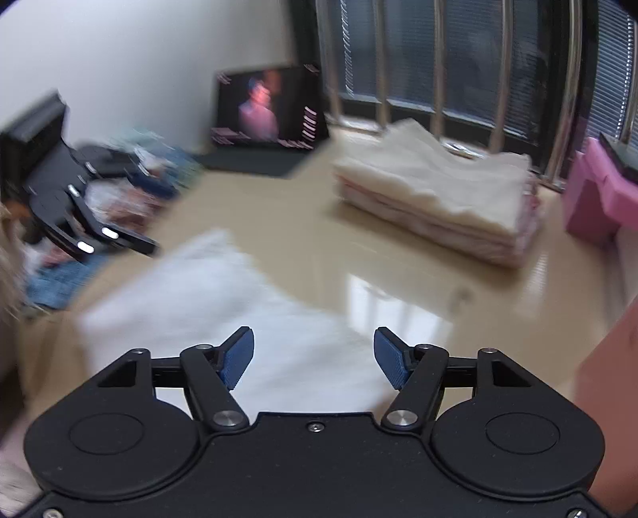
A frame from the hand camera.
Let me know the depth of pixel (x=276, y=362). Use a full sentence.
The camera is separated from pixel (x=276, y=362) by 0.245 meters.
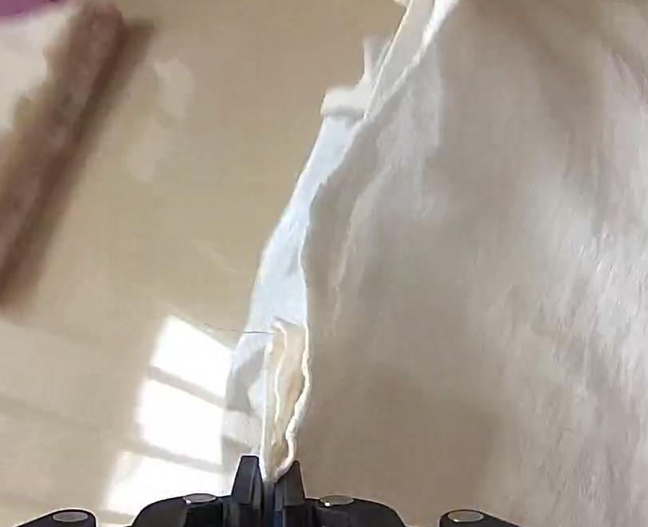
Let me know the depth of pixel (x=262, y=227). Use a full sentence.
The camera is separated from pixel (x=262, y=227) by 0.310 meters.
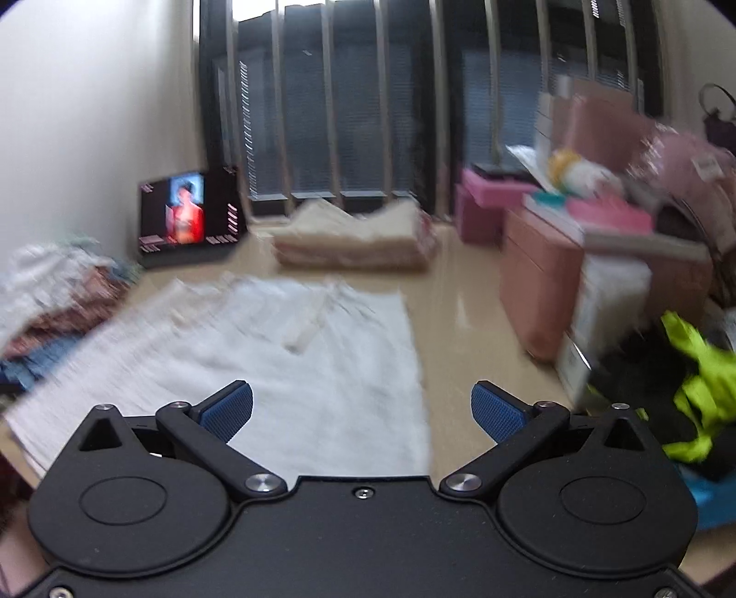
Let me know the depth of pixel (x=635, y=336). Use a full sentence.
The camera is separated from pixel (x=635, y=336) by 0.226 meters.
